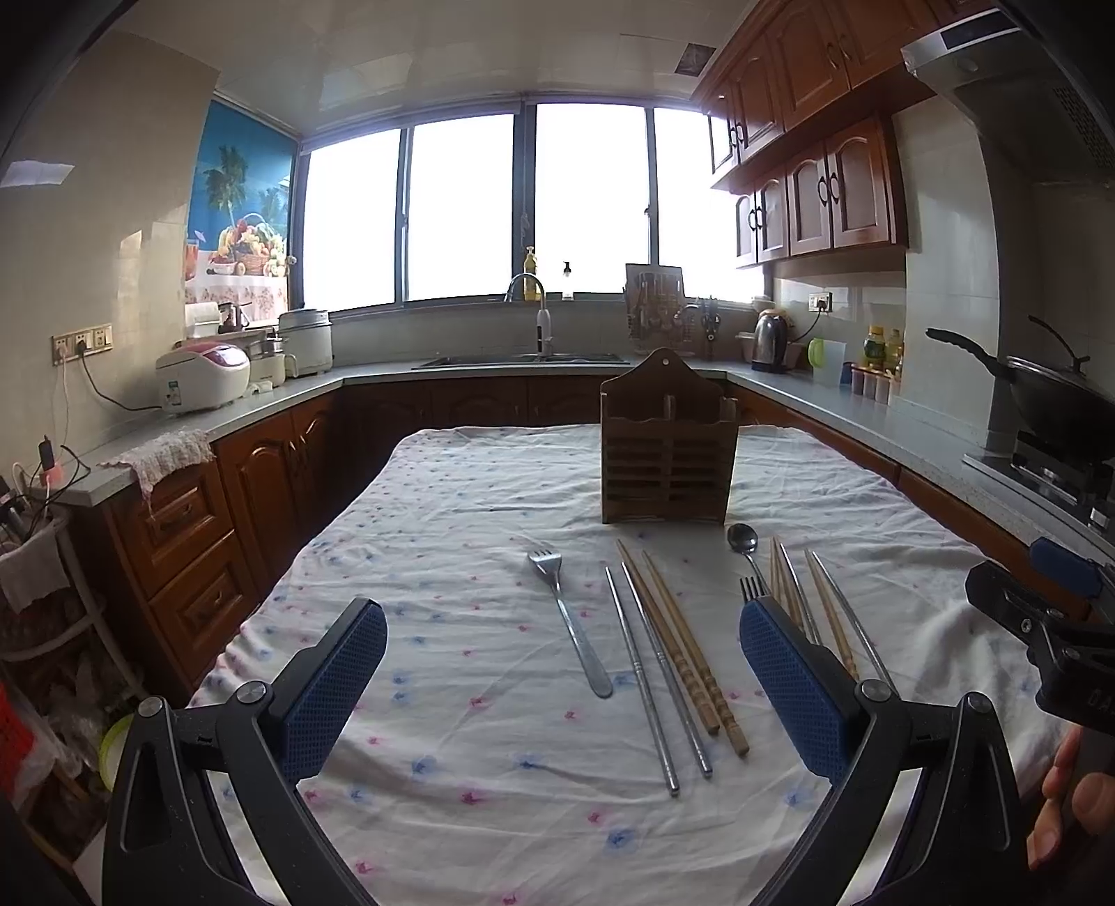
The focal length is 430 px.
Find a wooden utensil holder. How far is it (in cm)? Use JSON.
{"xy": [666, 445], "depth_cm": 44.2}
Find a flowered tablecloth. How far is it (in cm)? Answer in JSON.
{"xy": [445, 530], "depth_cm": 45.1}
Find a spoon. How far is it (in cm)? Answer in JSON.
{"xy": [743, 539], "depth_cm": 40.6}
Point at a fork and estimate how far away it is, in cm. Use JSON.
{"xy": [568, 621], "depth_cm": 31.7}
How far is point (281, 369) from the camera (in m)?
1.356
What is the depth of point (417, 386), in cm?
145.3
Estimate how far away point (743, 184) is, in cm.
155.7
